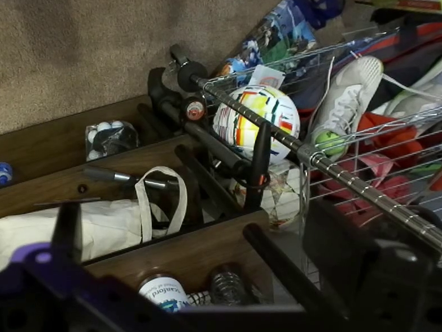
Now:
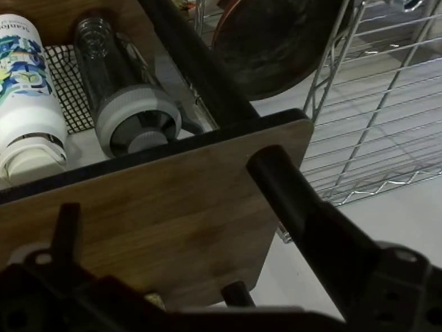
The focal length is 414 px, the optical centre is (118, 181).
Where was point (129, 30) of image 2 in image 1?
[251, 275]
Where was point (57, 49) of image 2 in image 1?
[195, 296]
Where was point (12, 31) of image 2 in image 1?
[168, 295]
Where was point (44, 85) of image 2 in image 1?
out of view
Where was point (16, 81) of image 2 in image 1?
out of view
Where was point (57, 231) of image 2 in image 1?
on the gripper
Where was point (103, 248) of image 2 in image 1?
out of view
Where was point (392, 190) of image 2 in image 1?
out of view
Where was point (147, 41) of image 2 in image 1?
[266, 281]
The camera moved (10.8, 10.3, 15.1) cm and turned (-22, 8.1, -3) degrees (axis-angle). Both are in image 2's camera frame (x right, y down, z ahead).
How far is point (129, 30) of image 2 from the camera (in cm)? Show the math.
In image 1: (251, 275)
Lens distortion: small
With the camera's turn undone = (251, 275) rotated by (22, -8.1, 3) degrees = (186, 118)
Parallax in y = 118 - 30 = 88 px
Pixels from centre = 118 - 181 = -63 px
Depth = (focal length * move down - pixels from centre * move ahead) / parallax = (414 * 10.3 - (-63) * 15.1) / 88 = (4264.2 - (-951.3)) / 88 = 5215.5 / 88 = 59.3 cm
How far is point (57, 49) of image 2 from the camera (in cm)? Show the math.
In image 1: (195, 296)
Lens distortion: small
With the camera's turn undone = (195, 296) rotated by (22, -8.1, 3) degrees = (132, 136)
Parallax in y = 136 - 49 = 87 px
Pixels from centre = 136 - 181 = -45 px
Depth = (focal length * move down - pixels from centre * move ahead) / parallax = (414 * 10.3 - (-45) * 15.1) / 87 = (4264.2 - (-679.5)) / 87 = 4943.7 / 87 = 56.8 cm
